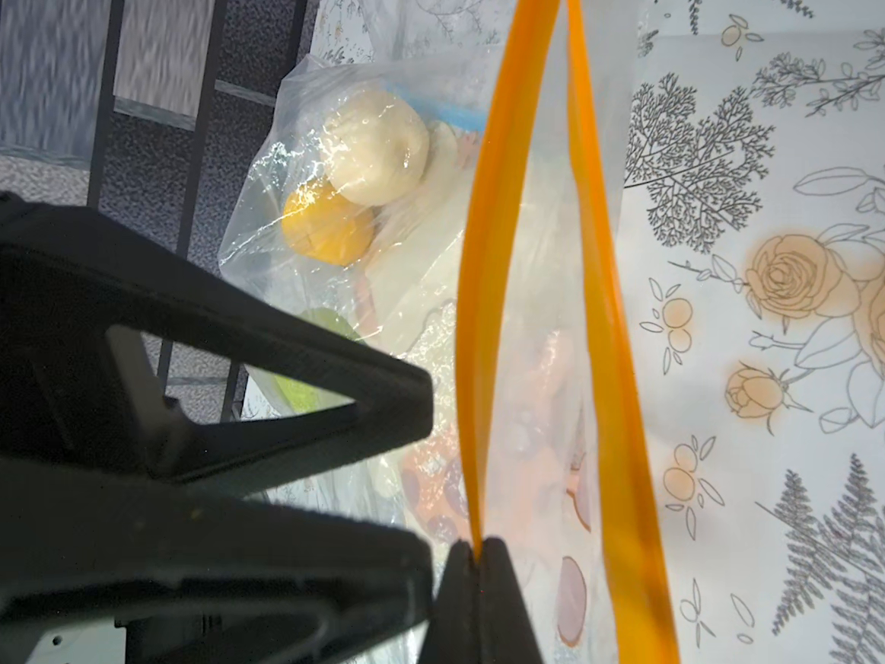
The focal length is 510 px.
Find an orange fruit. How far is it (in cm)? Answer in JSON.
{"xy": [328, 229], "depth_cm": 34.5}
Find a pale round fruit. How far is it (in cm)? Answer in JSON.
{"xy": [374, 134], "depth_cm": 31.6}
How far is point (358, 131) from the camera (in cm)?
31.6
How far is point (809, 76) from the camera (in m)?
0.17
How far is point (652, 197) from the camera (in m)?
0.22
